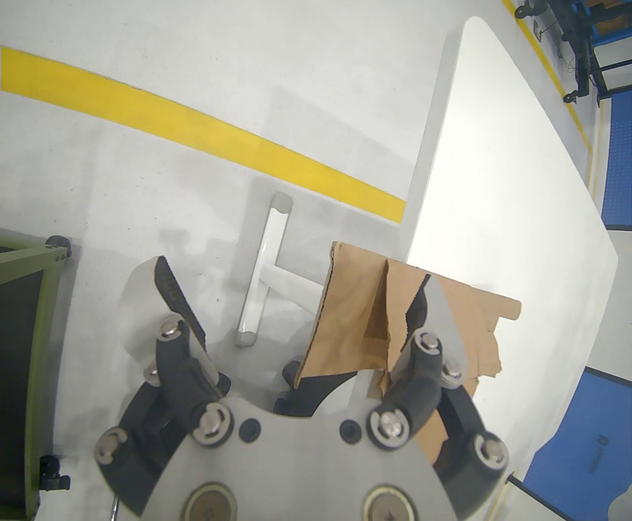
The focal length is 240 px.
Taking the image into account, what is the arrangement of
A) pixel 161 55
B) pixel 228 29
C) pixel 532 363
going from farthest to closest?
pixel 228 29 → pixel 161 55 → pixel 532 363

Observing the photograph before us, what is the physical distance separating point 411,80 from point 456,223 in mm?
1110

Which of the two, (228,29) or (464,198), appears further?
(228,29)

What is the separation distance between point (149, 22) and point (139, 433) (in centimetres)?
87.9

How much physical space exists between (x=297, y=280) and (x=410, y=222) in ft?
1.19

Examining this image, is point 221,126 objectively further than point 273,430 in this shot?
Yes

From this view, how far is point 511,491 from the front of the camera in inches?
91.86

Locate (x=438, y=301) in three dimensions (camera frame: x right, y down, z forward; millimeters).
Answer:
(58, 16, 99)

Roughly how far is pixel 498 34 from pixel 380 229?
1.43 metres

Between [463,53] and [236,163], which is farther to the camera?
[236,163]

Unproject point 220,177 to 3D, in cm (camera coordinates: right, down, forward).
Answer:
(-23.0, -24.6, 66.2)

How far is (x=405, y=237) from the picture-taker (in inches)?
6.64

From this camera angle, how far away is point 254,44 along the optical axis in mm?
653

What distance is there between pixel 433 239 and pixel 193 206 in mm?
628

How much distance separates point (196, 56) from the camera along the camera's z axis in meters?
0.59

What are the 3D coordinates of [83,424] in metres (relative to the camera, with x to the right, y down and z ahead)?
(-0.583, 0.427, 0.574)

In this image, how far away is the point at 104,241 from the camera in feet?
1.84

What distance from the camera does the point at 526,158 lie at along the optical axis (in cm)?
21.6

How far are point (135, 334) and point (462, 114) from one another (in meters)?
0.24

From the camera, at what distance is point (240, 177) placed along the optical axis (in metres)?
0.69

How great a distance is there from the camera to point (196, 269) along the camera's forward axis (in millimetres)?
664

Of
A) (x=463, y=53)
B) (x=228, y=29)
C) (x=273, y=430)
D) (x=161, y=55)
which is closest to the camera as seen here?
(x=273, y=430)

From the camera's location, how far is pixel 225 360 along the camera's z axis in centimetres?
73.2
